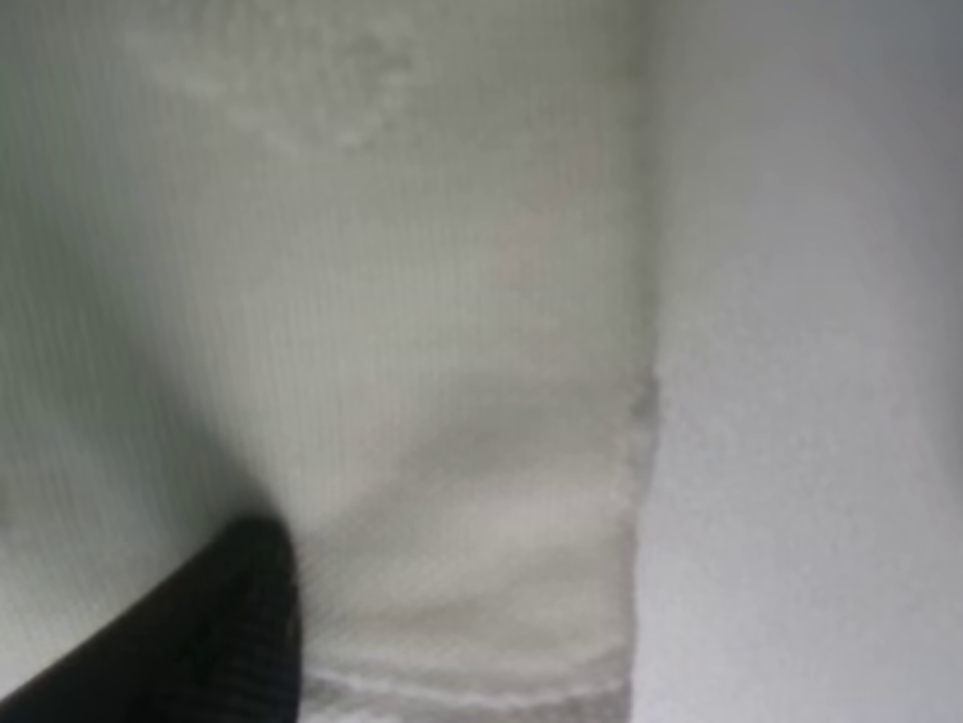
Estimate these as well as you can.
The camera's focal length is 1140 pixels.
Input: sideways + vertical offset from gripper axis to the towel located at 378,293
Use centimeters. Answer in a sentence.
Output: You'd go 3 cm to the left and 3 cm up.
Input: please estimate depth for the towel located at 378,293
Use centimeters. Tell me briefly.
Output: 12 cm or so.
